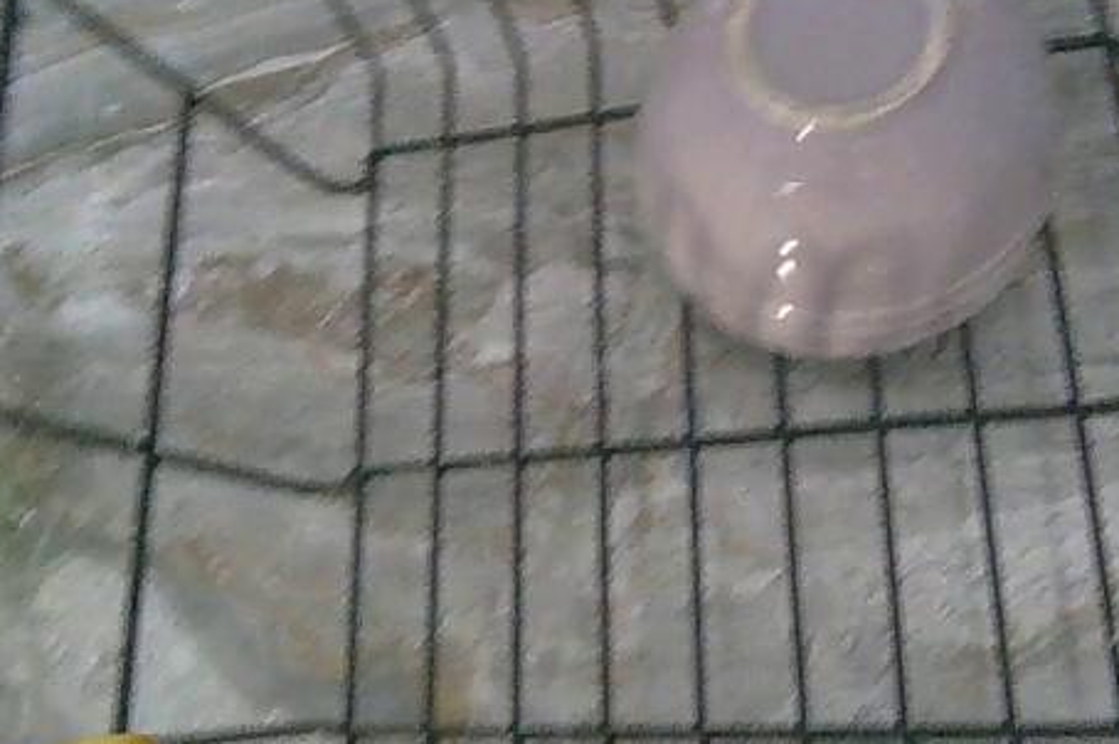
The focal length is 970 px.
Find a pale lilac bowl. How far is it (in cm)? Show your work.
Location: (841, 141)
Opposite edges: (637, 145), (1058, 145)
Size in the image = 1058 - 637 = 421 px
Actual size ≈ 10.0 cm
Depth = focal length · actual size / size in the image = 970 · 10.0 / 421 = 23.0 cm
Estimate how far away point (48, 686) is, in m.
0.322
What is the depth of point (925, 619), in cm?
26.5
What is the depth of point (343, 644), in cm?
30.2
